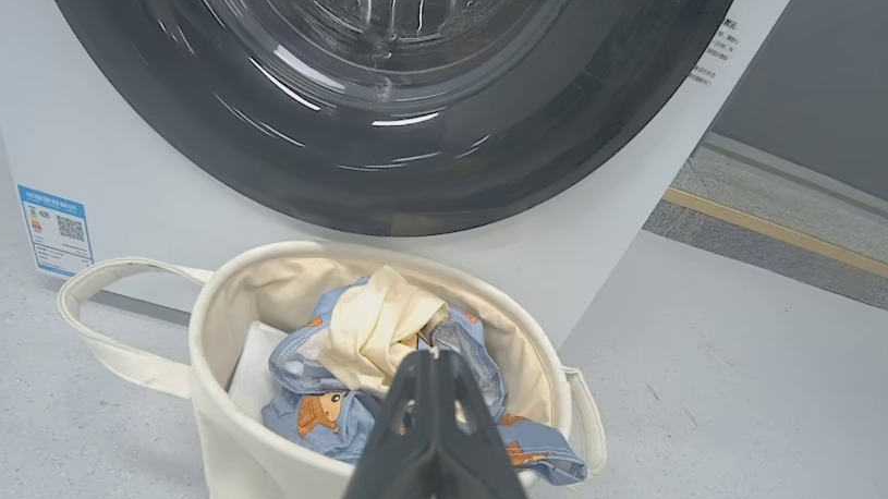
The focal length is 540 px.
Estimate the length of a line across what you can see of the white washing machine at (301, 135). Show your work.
Real size ≈ 63.0 cm
Edge pixels: (4, 135), (702, 135)
Size in pixels = 702 - 4 = 698 px
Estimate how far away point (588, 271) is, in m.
0.54
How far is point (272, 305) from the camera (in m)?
0.51
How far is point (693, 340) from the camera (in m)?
0.96
